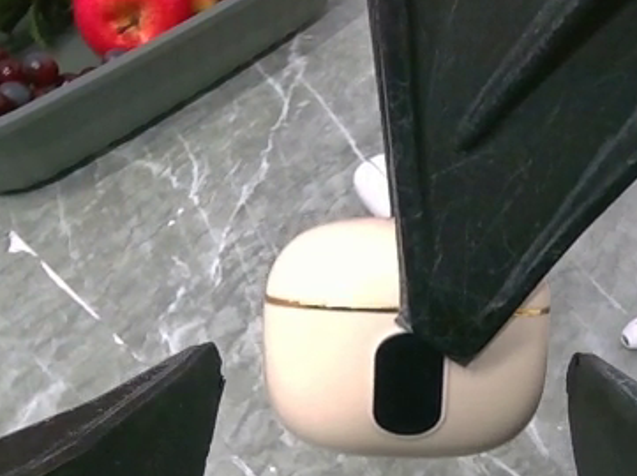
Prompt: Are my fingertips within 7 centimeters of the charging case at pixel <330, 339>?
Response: Yes.

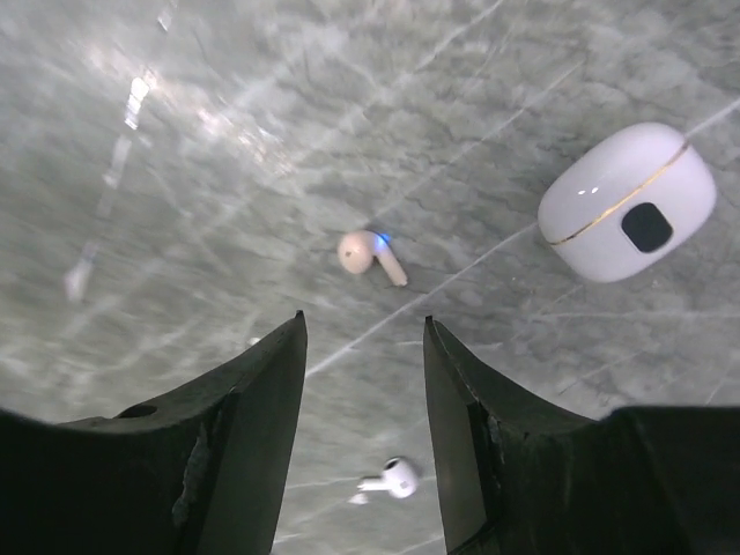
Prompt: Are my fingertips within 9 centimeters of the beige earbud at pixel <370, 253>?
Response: Yes.

